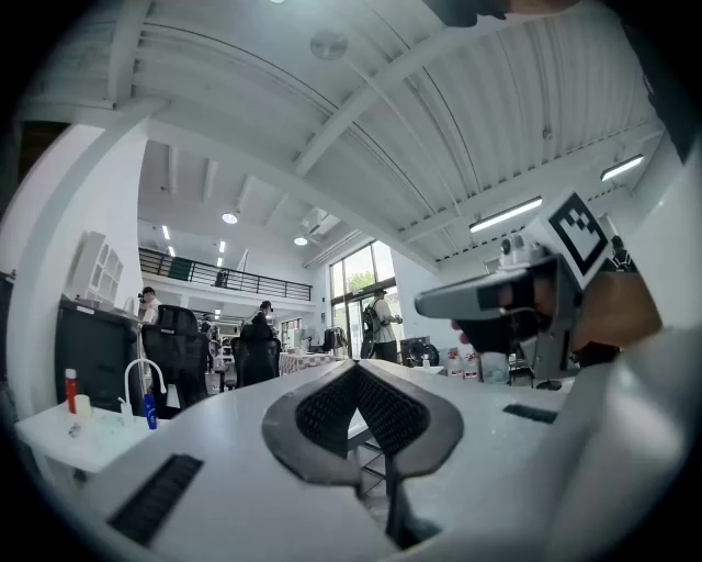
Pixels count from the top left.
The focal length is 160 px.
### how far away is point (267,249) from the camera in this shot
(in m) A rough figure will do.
6.98 m from the camera.

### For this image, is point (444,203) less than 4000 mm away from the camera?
Yes

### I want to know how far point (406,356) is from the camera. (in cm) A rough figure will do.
Depth: 372 cm.

